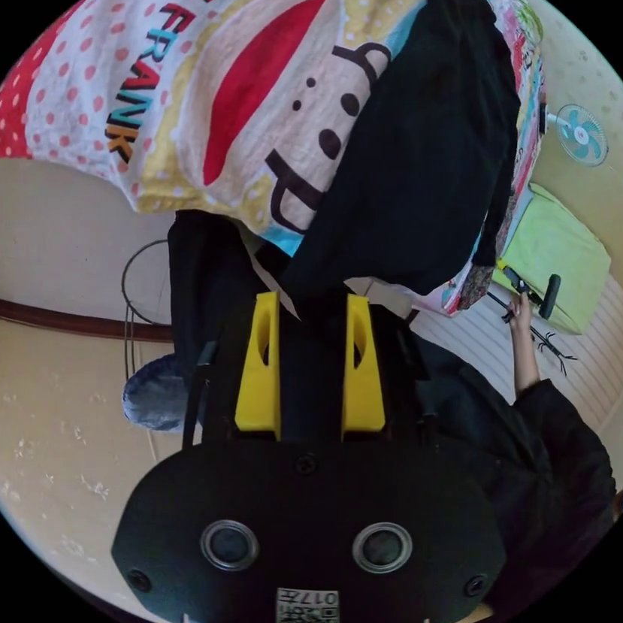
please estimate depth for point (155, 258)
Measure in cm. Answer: 59.0
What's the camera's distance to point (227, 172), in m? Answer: 0.109
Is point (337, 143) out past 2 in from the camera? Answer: Yes
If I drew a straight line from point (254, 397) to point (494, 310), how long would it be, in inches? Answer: 99.1
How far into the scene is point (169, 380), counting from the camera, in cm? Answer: 32.3
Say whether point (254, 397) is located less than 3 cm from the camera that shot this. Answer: No
